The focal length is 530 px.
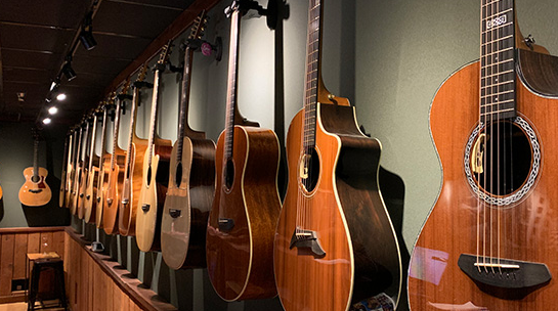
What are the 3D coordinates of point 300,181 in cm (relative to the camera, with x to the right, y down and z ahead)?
(6, 7, 146)

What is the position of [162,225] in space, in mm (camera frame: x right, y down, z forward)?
(-570, 343, 2578)

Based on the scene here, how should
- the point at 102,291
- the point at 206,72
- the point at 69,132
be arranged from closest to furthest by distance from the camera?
the point at 206,72, the point at 102,291, the point at 69,132

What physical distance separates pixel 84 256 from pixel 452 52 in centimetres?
528

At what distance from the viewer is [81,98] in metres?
6.20

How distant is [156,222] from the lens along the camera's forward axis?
105 inches

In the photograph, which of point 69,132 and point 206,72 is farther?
point 69,132

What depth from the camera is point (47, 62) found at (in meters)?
4.45

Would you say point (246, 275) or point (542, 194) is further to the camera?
point (246, 275)

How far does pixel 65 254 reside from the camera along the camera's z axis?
769 cm

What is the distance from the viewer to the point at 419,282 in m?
0.99

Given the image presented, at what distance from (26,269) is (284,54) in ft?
22.8

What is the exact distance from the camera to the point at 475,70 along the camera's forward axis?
3.07ft

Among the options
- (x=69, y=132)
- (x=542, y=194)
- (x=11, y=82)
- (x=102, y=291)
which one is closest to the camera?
(x=542, y=194)

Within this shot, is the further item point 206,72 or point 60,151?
point 60,151

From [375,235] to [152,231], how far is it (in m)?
1.69

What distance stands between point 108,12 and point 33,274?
15.6 ft

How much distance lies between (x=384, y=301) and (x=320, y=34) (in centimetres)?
77

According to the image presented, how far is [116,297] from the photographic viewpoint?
390 cm

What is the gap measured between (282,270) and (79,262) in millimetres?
5206

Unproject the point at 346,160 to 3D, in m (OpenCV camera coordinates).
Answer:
(0.17, 0.01, 1.30)

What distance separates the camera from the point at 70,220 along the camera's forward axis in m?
8.23

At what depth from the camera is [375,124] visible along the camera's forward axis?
59.4 inches
